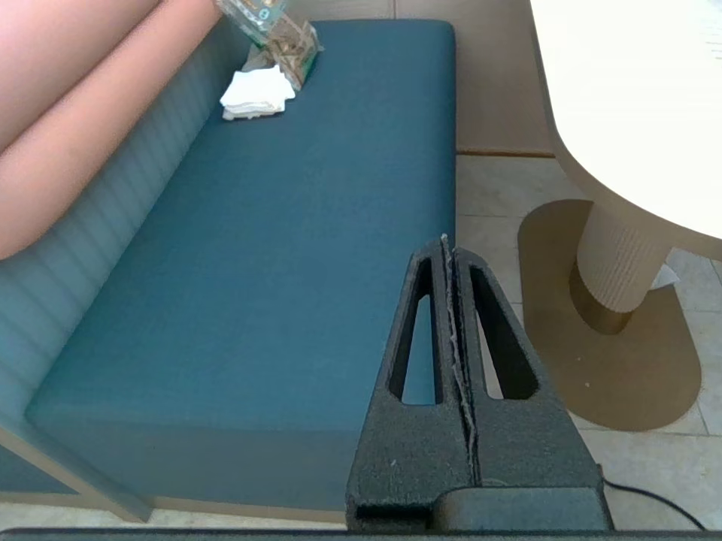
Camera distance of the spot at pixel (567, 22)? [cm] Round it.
56 cm
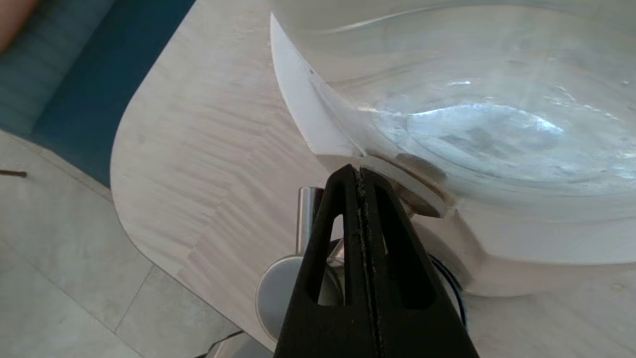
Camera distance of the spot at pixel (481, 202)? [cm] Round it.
13 cm
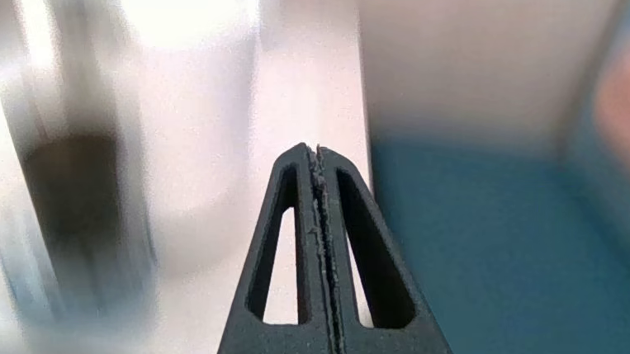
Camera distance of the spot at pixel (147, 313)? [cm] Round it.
41 cm
